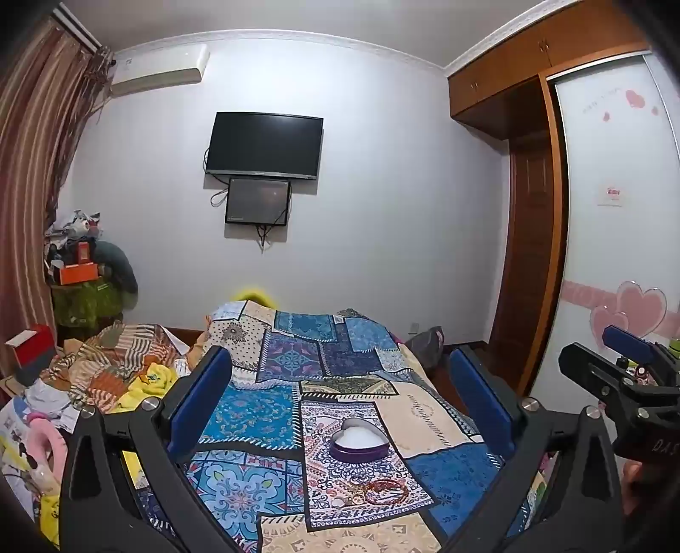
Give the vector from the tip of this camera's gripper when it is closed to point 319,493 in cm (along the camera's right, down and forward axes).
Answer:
(-3.1, 29.0, 15.4)

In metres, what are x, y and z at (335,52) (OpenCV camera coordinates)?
(-0.039, -1.743, 1.505)

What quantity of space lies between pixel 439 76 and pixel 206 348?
8.507 ft

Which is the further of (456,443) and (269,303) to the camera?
(269,303)

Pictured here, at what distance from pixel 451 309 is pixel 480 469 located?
1.924m

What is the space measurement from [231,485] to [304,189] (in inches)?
64.76

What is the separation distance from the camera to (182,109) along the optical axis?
52.83 inches

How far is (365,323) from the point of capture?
1105 mm

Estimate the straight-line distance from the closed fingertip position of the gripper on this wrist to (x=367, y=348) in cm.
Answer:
88.0

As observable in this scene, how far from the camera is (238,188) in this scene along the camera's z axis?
58.66 inches

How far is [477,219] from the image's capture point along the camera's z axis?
6.594 ft

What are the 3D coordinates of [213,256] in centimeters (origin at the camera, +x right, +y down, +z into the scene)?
(-84.6, -11.5, 159.1)

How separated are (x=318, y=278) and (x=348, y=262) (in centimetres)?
23.0

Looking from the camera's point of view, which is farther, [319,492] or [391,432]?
[391,432]

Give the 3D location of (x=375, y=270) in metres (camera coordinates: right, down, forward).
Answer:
(0.252, -0.026, 1.869)

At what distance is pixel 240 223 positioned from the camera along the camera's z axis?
1544 millimetres

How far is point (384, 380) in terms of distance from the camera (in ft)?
2.247

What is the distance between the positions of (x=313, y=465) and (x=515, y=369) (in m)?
2.097

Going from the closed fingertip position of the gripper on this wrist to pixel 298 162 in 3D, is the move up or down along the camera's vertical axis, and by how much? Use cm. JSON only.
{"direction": "up", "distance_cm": 74.7}

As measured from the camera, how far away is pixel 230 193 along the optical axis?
1.482m

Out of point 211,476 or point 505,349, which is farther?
point 505,349

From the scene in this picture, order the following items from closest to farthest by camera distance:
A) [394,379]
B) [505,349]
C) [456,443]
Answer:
[456,443], [394,379], [505,349]

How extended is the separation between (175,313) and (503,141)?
10.473ft

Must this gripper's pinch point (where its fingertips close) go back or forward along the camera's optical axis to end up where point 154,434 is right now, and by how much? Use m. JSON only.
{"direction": "back", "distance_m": 0.081}

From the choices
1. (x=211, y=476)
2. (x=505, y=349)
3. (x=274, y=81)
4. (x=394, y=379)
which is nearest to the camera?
(x=211, y=476)

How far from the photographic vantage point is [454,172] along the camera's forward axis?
1890 millimetres

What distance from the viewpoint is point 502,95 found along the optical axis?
1.203 meters
